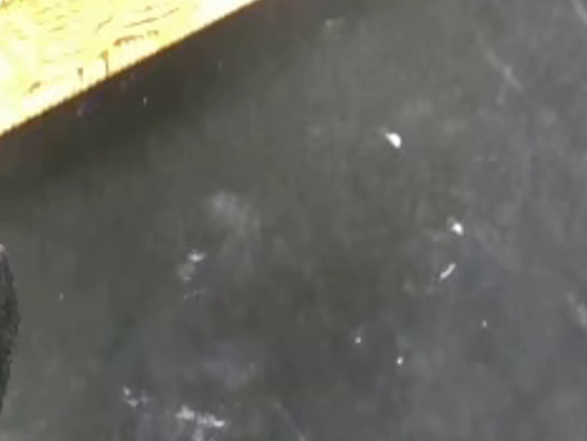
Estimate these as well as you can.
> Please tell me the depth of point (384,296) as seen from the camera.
10 in
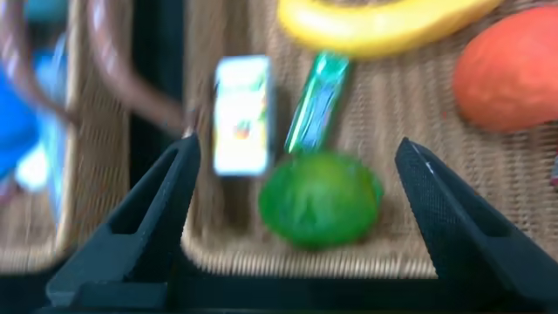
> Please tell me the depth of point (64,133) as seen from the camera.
8 in
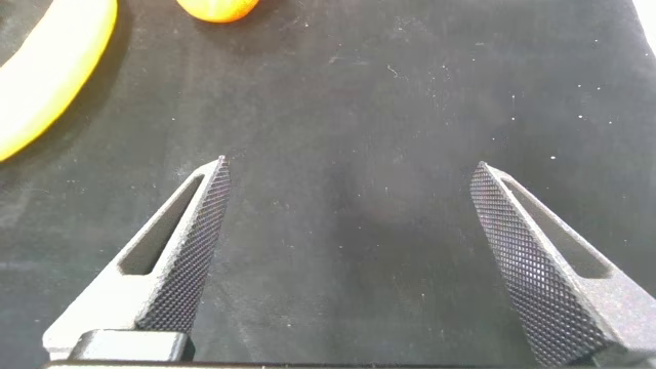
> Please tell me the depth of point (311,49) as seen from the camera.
9 in
